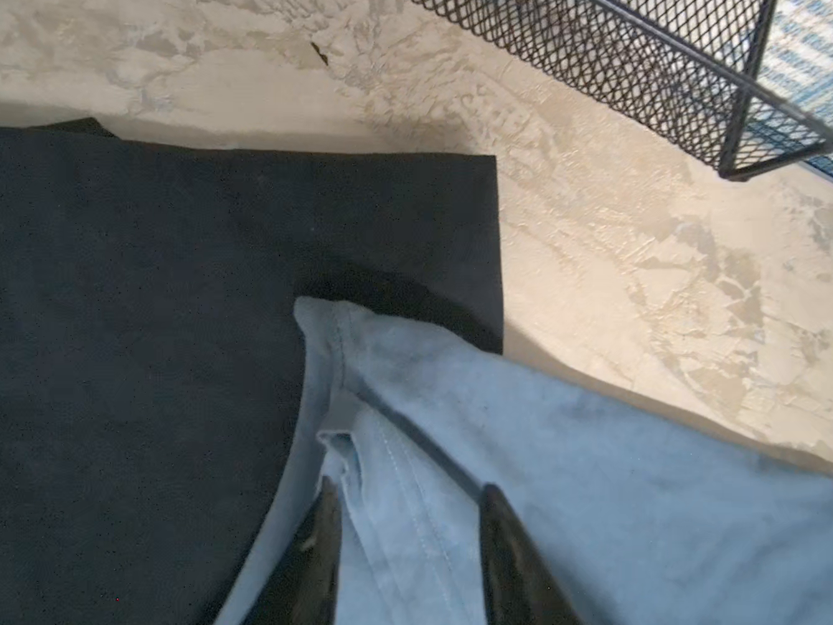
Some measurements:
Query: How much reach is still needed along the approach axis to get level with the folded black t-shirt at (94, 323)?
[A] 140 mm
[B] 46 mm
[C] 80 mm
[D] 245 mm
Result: [C] 80 mm
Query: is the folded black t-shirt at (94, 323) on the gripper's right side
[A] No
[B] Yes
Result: [A] No
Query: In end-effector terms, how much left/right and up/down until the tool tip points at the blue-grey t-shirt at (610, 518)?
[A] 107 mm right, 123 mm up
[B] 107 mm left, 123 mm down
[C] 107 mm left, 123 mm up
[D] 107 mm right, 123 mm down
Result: [D] 107 mm right, 123 mm down
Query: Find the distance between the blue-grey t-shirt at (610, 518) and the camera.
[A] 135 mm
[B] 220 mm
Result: [B] 220 mm
